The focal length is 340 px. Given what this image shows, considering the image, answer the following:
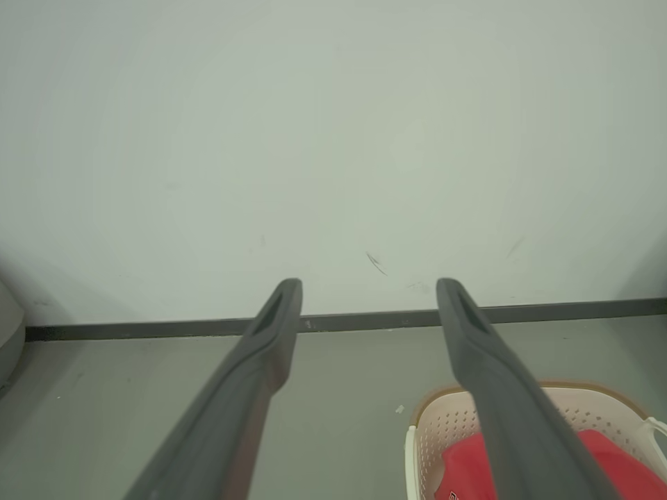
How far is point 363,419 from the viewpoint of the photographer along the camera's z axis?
55.0cm

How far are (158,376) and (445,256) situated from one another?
22.77 inches

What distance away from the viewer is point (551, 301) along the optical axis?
64.9 centimetres

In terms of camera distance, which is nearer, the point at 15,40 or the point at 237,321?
the point at 15,40

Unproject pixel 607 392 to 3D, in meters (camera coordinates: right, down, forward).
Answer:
(0.334, 0.176, 0.374)

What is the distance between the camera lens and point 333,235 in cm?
61.1

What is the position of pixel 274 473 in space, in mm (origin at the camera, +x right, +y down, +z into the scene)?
(-84, 322, 504)

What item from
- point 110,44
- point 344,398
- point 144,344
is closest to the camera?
point 110,44

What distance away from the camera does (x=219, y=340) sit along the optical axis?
0.727 metres

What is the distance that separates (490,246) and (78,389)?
2.609ft

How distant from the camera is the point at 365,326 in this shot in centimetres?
70.6

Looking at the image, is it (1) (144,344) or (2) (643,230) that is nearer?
(2) (643,230)

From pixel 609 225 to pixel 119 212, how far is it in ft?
2.813

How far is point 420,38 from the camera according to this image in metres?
0.414

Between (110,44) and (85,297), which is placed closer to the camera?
(110,44)

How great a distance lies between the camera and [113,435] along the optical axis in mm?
583

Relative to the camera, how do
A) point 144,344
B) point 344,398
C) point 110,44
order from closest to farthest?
point 110,44 < point 344,398 < point 144,344

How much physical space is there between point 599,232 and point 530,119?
10.25 inches

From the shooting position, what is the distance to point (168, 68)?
1.562 ft

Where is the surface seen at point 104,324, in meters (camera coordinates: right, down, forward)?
(-0.503, 0.165, 0.804)

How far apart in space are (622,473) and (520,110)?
45.9 cm

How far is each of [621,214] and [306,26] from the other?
1.901ft

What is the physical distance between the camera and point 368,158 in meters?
0.519
